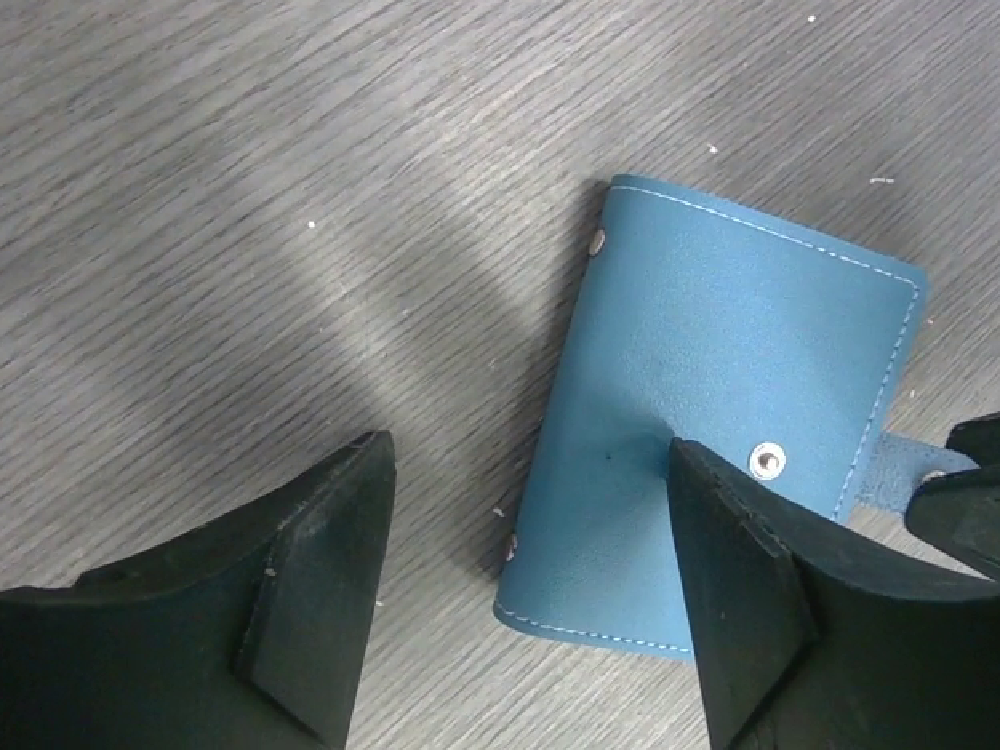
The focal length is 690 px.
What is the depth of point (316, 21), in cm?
13.1
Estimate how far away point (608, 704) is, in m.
0.195
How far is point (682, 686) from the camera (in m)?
0.206
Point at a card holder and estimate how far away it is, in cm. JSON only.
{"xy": [746, 322], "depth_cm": 15.4}
